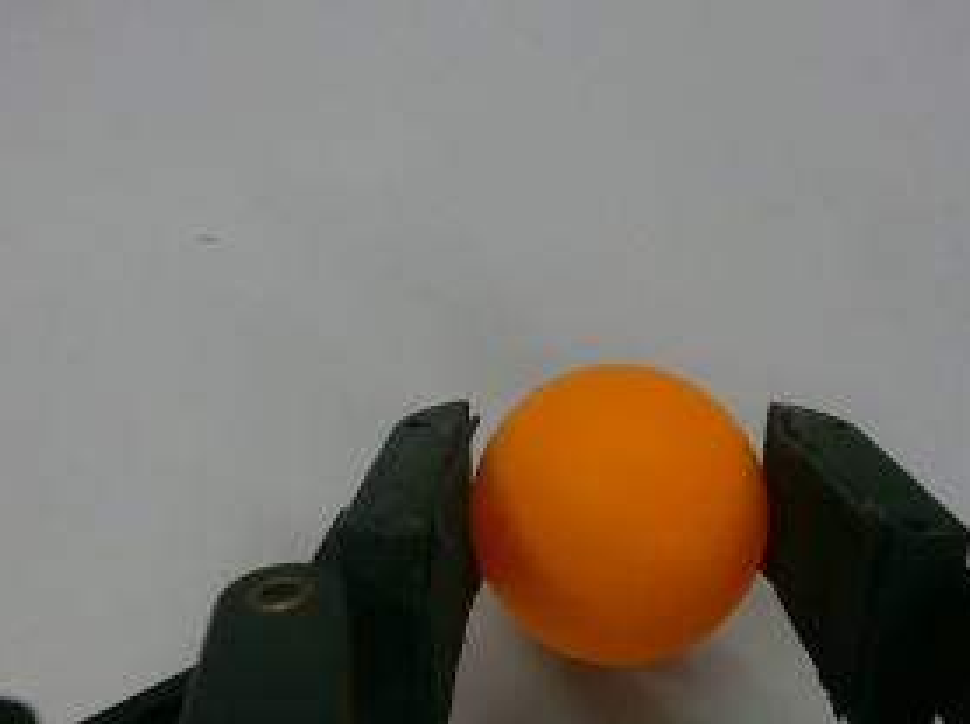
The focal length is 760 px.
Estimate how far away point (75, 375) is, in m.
0.142
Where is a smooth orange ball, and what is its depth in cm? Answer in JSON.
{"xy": [621, 494], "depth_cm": 8.0}
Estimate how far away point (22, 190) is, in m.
0.160
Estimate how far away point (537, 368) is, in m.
0.153
